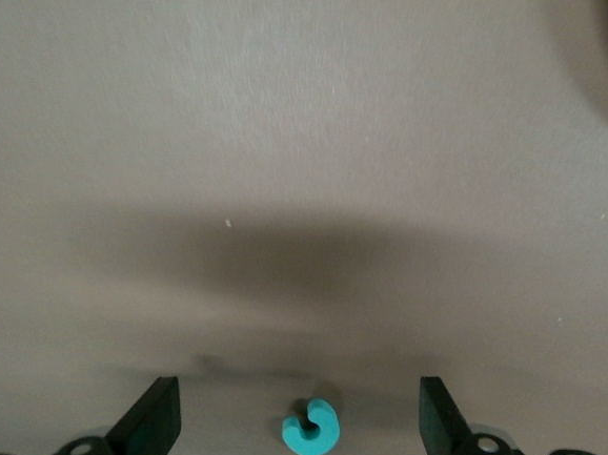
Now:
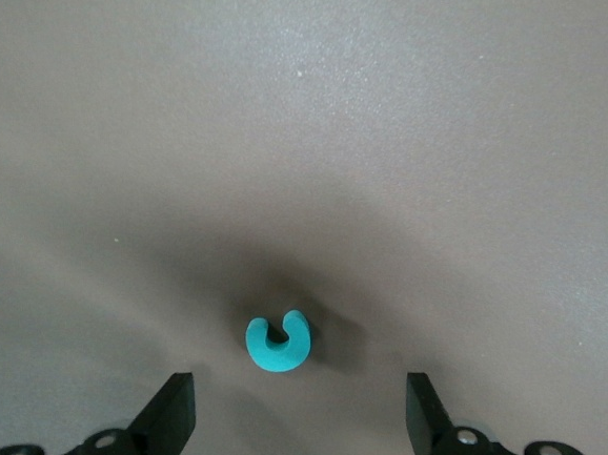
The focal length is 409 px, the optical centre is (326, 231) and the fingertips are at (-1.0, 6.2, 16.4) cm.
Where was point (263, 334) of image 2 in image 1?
[297, 431]
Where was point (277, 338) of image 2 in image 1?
[310, 427]
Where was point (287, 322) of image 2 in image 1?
[312, 413]
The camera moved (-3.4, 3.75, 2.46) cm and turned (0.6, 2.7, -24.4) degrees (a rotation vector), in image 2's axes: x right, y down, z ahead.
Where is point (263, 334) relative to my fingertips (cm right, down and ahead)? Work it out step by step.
Match in image 1: (297, 431)
Lens distortion: small
With the camera's turn undone = (297, 431) rotated by (-0.6, -2.7, 24.4) degrees = (196, 404)
Disparity in y = 404 − 334 = 70 px
Pixels from centre = 404 − 231 = 173 px
Depth = (focal length × move down − pixels from centre × move ahead) ÷ disparity = (409 × 3.75 − 173 × 2.46) ÷ 70 = (1533.75 − 425.58) ÷ 70 = 1108.17 ÷ 70 = 15.8 cm
Right of the camera = (x − centre x) × depth ÷ focal length = (263 − 326) × 15.8 ÷ 409 = -2.4 cm
Down from the camera = (y − centre y) × depth ÷ focal length = (334 − 231) × 15.8 ÷ 409 = 4.0 cm
Offset = (right, down, depth) − fingertips = (-2.4, 4.0, 15.8) − (-1.0, 6.2, 16.4) = (-1.4, -2.2, -0.6) cm
Between the fingers? no
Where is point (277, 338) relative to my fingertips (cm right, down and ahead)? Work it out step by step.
Match in image 1: (310, 427)
Lens distortion: small
With the camera's turn undone = (310, 427) rotated by (-0.6, -2.7, 24.4) degrees = (210, 405)
Disparity in x = 210 − 277 = -67 px
Pixels from centre = 210 − 326 = -116 px
Depth = (focal length × move right − pixels from centre × move ahead) ÷ disparity = (409 × (-3.4) − (-116) × 2.46) ÷ (-67) = (-1390.6 − (-285.36)) ÷ (-67) = -1105.24 ÷ (-67) = 16.5 cm
Right of the camera = (x − centre x) × depth ÷ focal length = (277 − 326) × 16.5 ÷ 409 = -2.0 cm
Down from the camera = (y − centre y) × depth ÷ focal length = (338 − 231) × 16.5 ÷ 409 = 4.3 cm
Offset = (right, down, depth) − fingertips = (-2.0, 4.3, 16.5) − (-1.0, 6.2, 16.4) = (-1.0, -1.9, 0.1) cm
Between the fingers? no
